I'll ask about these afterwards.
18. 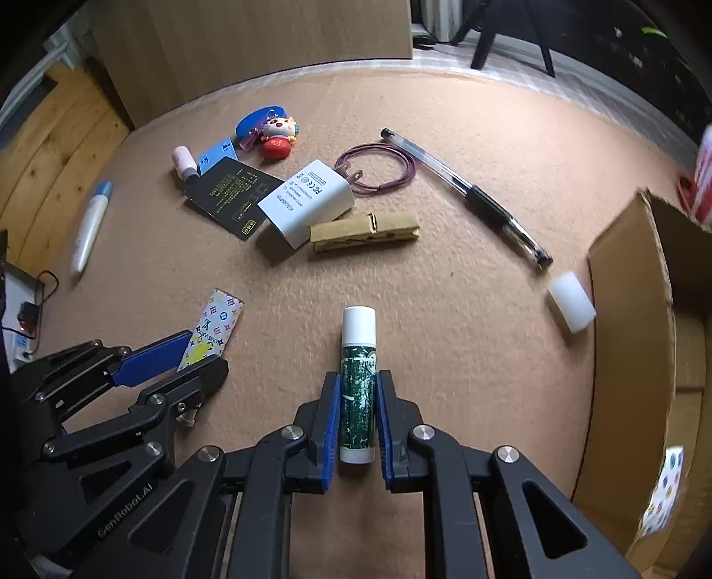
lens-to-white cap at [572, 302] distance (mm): 112
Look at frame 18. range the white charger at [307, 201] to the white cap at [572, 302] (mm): 153
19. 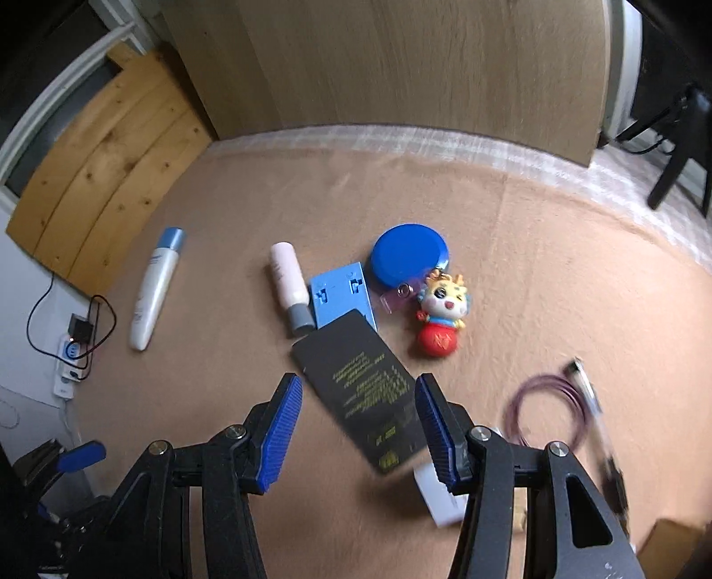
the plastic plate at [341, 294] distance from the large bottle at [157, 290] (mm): 211
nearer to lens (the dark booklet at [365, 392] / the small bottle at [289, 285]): dark booklet
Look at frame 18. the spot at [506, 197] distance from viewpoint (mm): 148
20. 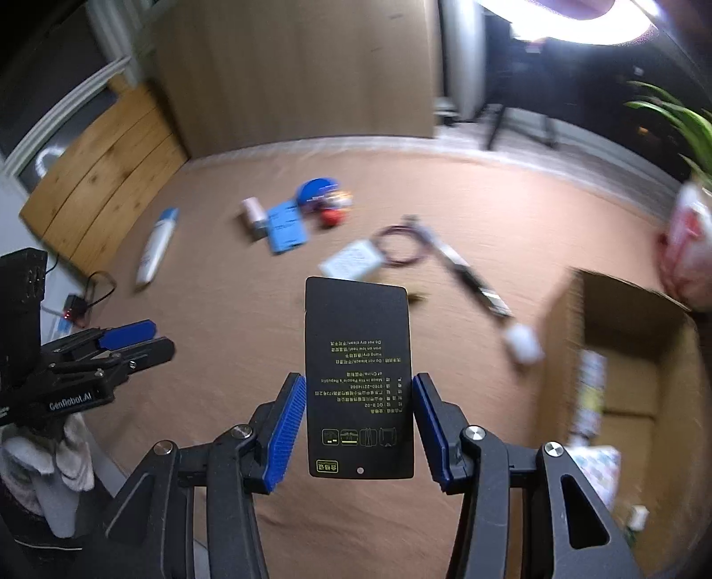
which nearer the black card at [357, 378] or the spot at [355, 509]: black card at [357, 378]
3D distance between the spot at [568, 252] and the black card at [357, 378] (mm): 274
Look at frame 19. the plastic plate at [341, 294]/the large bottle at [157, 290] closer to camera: plastic plate
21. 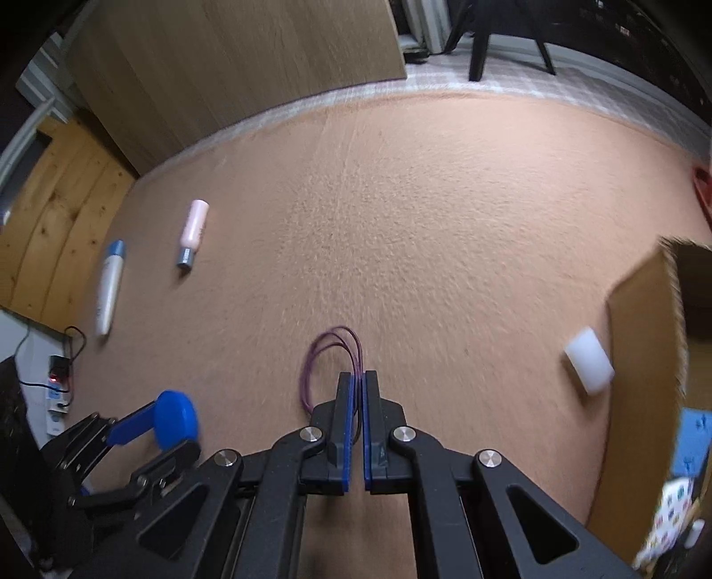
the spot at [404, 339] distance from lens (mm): 146
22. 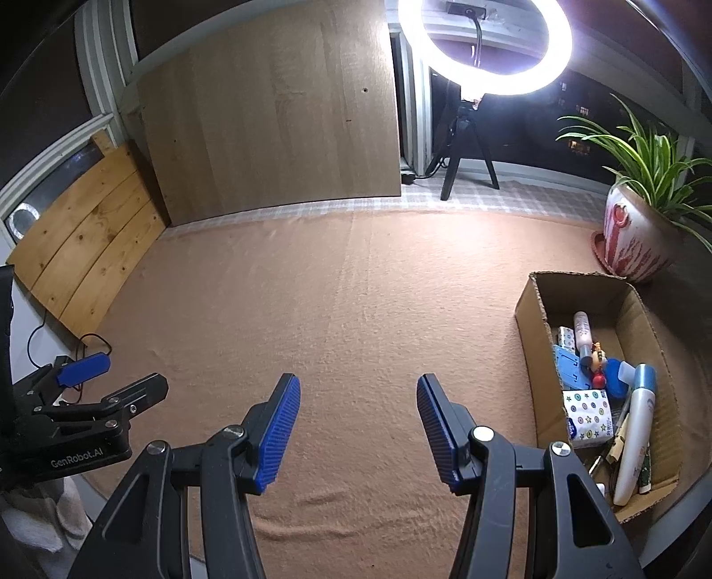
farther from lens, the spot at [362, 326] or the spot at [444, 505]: spot at [362, 326]
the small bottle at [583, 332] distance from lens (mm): 226
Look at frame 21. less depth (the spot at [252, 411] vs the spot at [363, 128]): spot at [252, 411]
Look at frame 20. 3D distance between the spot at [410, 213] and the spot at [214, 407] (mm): 287
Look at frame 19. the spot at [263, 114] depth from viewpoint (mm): 307
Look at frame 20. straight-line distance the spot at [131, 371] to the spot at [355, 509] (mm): 189
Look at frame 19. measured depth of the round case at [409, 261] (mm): 164
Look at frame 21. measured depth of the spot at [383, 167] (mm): 190
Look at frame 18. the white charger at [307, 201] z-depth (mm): 140
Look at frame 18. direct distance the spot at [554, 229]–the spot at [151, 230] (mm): 324
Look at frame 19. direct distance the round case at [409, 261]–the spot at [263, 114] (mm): 335
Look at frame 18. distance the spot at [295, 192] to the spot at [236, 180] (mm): 80
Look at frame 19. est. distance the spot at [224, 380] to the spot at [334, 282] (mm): 113
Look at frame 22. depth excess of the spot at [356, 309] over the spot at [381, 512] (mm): 141
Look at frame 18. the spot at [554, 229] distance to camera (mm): 136
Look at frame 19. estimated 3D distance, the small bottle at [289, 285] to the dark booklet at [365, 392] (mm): 85
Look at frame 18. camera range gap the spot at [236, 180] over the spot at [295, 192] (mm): 41
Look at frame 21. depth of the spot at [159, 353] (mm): 204
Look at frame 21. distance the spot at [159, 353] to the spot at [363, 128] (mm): 281
